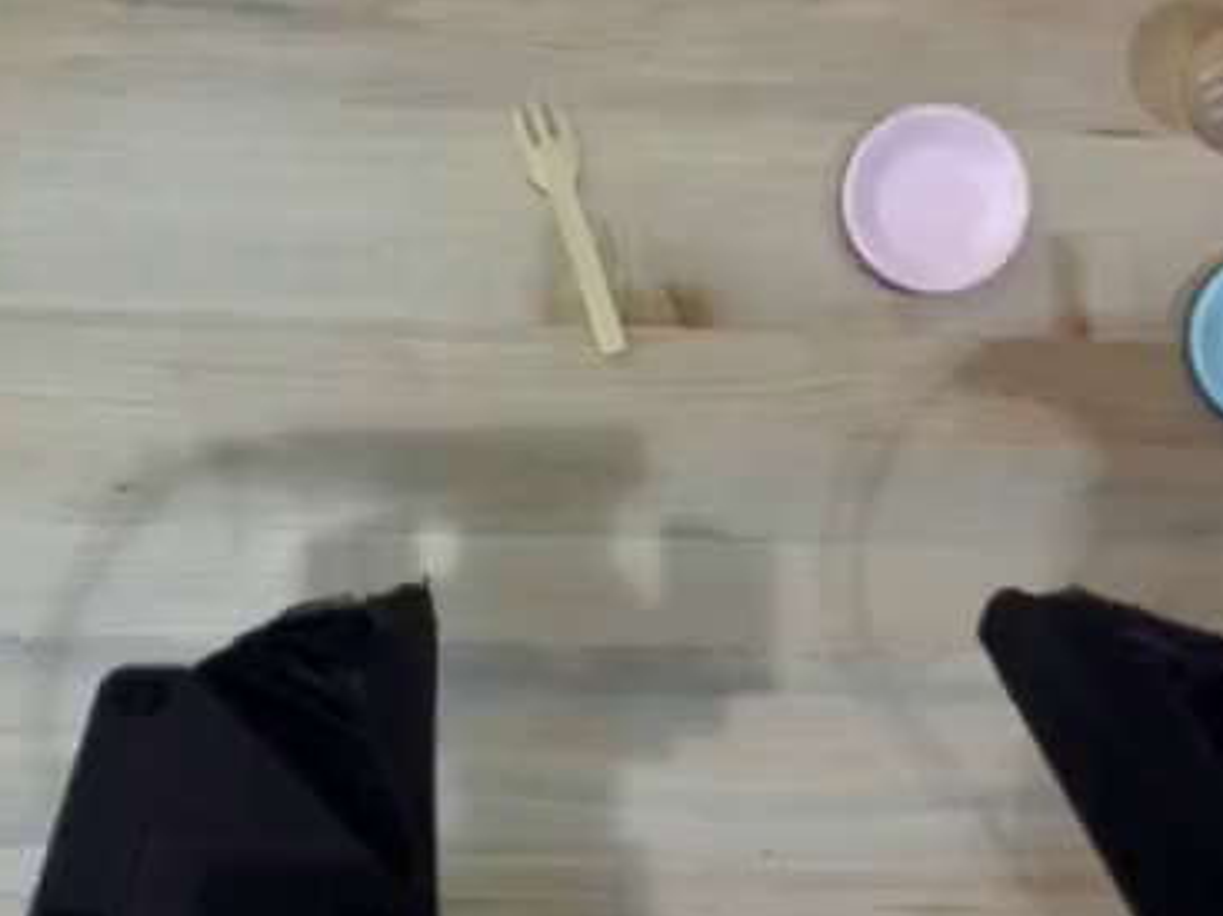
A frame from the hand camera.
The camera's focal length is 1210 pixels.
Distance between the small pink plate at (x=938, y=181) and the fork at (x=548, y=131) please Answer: I get 168 millimetres.
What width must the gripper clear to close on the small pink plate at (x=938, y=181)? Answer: roughly 78 millimetres
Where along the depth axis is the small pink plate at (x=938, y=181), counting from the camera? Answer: The depth is 517 millimetres.
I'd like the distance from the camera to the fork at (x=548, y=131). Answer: It's about 515 millimetres away.
